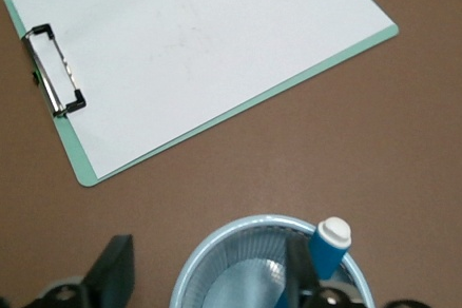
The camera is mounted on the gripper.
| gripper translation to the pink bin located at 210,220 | pink bin not visible |
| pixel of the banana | banana not found |
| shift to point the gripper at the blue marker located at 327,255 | right: 4.5 cm / up: 0.3 cm |
